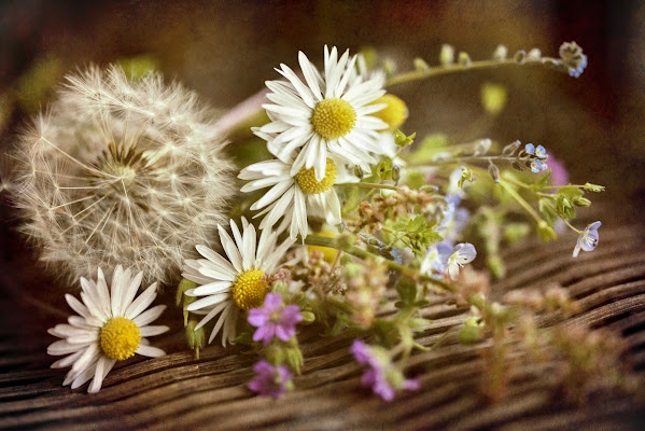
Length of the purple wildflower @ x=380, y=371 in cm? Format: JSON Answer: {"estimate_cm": 1.4}
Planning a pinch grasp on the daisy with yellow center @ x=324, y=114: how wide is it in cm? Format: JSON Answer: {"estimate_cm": 2.8}
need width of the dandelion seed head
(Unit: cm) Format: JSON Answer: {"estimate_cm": 4.7}
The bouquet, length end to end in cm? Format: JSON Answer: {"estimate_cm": 12.6}
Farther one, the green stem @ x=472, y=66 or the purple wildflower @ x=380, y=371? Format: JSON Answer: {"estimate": "green stem"}
